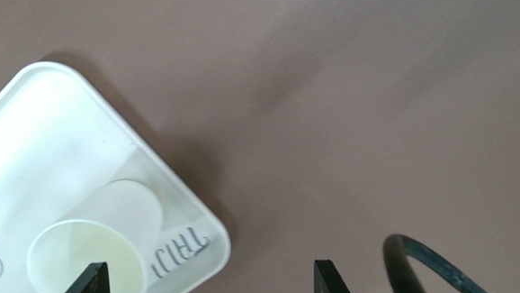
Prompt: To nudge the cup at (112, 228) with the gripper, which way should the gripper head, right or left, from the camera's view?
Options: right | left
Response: left

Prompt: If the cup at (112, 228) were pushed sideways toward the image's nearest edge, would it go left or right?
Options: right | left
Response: left

